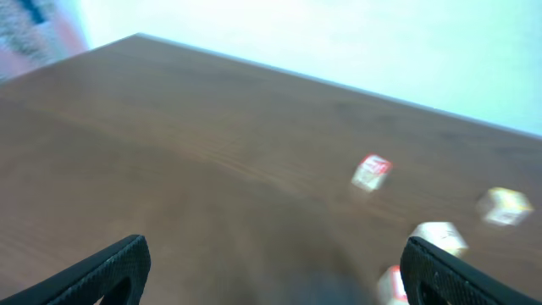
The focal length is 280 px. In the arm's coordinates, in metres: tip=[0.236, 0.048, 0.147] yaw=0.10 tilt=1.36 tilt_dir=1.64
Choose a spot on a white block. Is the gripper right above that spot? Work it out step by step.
White block: pixel (505, 207)
Where the gripper would land: below the picture
Error right in the picture ≈ 0.299 m
Error up in the picture ≈ 0.162 m
Picture right, in the arm's axes = (cos(yaw), sin(yaw)) = (cos(0.10), sin(0.10)) = (0.995, 0.100)
Picture up, in the arm's axes = (-sin(yaw), cos(yaw)) = (-0.100, 0.995)
Move = error right × picture right + error up × picture up = 0.299 × (0.995, 0.100) + 0.162 × (-0.100, 0.995) = (0.281, 0.191) m
New position = tip + move = (0.236, 0.048) + (0.281, 0.191) = (0.517, 0.239) m
Distance to move = √(0.281² + 0.191²) = 0.340 m
Lined up (within 0.02 m)? 0.340 ≥ 0.02, so no
